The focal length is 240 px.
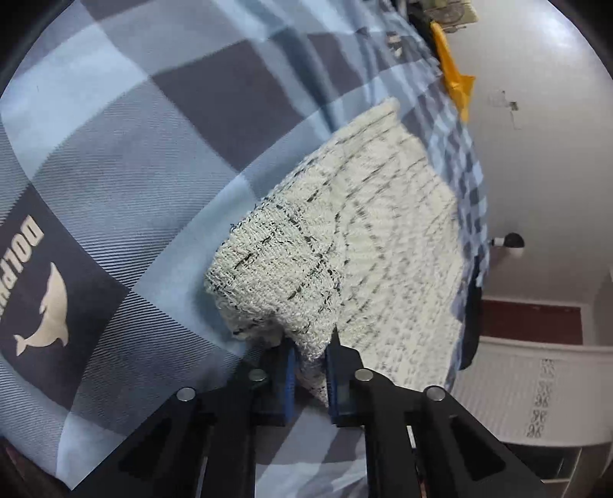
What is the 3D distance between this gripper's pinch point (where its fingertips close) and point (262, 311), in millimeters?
46

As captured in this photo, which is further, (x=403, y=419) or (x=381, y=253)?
(x=381, y=253)

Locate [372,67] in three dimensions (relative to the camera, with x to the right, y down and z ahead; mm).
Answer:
(79, -254, 217)

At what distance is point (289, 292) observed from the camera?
0.097 m

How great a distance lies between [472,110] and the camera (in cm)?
123.6

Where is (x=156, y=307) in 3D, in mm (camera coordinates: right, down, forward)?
(-69, 19, 88)

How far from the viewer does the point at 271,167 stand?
0.421ft

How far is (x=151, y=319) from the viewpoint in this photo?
0.086 meters

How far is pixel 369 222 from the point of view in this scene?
0.177 m

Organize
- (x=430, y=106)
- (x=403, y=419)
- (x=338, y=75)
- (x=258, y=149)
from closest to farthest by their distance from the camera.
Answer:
(x=403, y=419), (x=258, y=149), (x=338, y=75), (x=430, y=106)

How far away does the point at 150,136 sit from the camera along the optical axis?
7.7 cm

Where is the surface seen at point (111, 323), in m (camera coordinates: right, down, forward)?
(-0.085, 0.025, 0.072)

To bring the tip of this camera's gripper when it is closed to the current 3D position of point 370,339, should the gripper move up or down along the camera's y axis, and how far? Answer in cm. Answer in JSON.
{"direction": "down", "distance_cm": 2.7}

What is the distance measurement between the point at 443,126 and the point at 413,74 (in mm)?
171

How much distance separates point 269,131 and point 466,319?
2.962 ft

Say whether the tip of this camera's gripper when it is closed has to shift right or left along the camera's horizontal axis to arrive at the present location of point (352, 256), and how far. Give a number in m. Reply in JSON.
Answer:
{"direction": "right", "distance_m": 0.029}

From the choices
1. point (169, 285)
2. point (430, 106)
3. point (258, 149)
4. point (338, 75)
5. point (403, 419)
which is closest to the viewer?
point (403, 419)

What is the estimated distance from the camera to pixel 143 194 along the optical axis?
80mm

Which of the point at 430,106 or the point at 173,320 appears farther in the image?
the point at 430,106

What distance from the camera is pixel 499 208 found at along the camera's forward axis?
1.662 m

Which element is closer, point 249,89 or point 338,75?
point 249,89

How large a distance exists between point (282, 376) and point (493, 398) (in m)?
2.121

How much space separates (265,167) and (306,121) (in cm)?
5.5

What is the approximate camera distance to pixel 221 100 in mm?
99

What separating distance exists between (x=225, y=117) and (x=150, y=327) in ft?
0.367

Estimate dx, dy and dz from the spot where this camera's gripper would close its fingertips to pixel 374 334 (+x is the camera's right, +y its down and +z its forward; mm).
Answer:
(54, 24, 60)

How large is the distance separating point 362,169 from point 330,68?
0.109 meters
